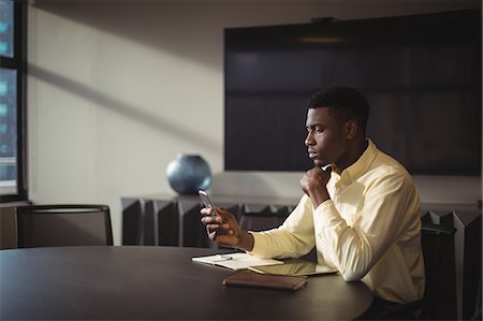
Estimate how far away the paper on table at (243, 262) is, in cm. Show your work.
Edge pixels: (193, 261), (282, 261)
Physical size parallel to the image plane ≈ 27.9 cm
Size in pixels = 282 - 193 = 89 px
Focal length ≈ 610 px
Distance = focal length · physical size / size in pixels = 610 · 27.9 / 89 = 191.2 cm
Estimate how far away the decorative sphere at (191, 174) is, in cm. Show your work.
Edge pixels: (166, 173), (211, 173)
Physical size parallel to the image plane ≈ 30.1 cm
Size in pixels = 211 - 166 = 45 px
Distance = focal length · physical size / size in pixels = 610 · 30.1 / 45 = 408.0 cm
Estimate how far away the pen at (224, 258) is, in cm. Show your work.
Edge pixels: (212, 258), (233, 256)
Physical size parallel to the image plane ≈ 6.7 cm
Size in pixels = √((233 - 212)² + (258 - 256)²) = 21 px
Distance = focal length · physical size / size in pixels = 610 · 6.7 / 21 = 194.6 cm
